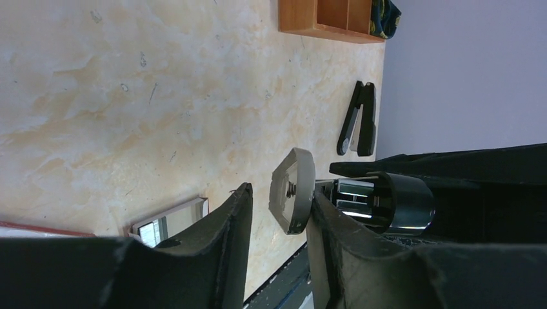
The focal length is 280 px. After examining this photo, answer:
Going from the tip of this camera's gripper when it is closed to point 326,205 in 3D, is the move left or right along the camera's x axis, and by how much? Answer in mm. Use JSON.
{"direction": "right", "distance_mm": 19}

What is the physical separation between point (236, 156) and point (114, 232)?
0.454ft

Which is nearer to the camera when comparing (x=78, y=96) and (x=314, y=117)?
(x=78, y=96)

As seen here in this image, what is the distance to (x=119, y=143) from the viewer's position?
0.20 metres

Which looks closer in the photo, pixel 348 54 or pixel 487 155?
pixel 487 155

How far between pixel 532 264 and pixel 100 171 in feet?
0.75

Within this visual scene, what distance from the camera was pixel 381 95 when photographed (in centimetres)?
76.1

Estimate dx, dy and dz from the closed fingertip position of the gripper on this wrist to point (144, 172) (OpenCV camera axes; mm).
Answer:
(-109, -5, 76)

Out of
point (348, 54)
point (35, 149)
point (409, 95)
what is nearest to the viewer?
point (35, 149)

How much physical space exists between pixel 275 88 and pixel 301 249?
288 millimetres

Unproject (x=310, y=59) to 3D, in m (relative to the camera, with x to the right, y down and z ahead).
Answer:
(0.047, -0.136, 0.398)

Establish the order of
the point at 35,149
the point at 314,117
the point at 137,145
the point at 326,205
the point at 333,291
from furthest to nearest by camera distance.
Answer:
the point at 314,117
the point at 137,145
the point at 35,149
the point at 326,205
the point at 333,291

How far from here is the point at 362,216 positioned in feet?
0.40

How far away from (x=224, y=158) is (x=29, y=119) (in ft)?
0.53

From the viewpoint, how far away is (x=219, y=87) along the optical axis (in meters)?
0.27

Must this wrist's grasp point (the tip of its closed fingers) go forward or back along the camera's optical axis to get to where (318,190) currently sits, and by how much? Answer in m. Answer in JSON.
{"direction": "back", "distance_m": 0.020}

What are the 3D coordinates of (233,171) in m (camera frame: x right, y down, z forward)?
(-0.050, 0.019, 0.310)

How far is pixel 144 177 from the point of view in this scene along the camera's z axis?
0.23m

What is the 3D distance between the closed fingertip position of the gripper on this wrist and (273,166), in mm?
222

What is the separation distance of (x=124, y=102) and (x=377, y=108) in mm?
619

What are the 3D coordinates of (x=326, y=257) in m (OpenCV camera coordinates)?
(0.014, 0.030, 0.080)

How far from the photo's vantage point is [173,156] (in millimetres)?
245

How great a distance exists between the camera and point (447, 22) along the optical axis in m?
0.63

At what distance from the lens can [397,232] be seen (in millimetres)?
122

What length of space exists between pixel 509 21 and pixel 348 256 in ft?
2.46

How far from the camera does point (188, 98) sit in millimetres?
247

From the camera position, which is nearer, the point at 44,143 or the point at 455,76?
the point at 44,143
